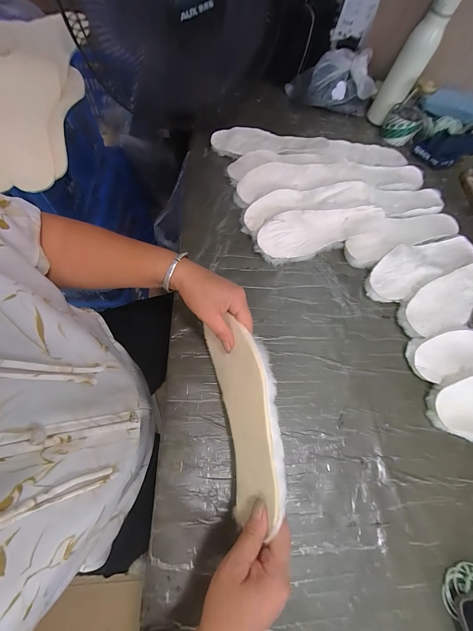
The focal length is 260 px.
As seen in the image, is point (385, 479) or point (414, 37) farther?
point (414, 37)

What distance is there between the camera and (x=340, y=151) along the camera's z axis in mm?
607

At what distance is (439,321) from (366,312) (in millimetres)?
120

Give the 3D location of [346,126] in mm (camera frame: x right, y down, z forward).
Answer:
(292, -504, 691)

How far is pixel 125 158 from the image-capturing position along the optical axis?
0.824m

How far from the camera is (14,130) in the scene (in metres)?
0.433

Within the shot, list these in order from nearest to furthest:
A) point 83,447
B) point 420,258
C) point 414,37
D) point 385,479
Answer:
point 83,447 → point 385,479 → point 420,258 → point 414,37

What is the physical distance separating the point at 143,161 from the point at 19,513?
0.959 m

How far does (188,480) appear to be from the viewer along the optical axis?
33.7cm

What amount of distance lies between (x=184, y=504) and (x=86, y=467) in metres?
0.159

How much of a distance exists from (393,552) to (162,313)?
479mm

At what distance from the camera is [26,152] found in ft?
1.402

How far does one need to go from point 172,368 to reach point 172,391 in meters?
0.033

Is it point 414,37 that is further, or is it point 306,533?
point 414,37

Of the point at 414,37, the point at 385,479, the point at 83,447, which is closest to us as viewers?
the point at 83,447

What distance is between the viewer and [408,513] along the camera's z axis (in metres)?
0.344

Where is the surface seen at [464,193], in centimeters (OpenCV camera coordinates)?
(55.0, -29.4, 62.5)

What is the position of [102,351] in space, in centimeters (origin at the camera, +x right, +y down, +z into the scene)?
(-14.7, 3.9, 28.5)

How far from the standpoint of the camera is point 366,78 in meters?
0.662

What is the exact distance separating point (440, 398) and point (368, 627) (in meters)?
0.295

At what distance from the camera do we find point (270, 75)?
0.595 m

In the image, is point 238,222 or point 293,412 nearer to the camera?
point 293,412

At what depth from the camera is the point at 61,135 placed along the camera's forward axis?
42.4 centimetres
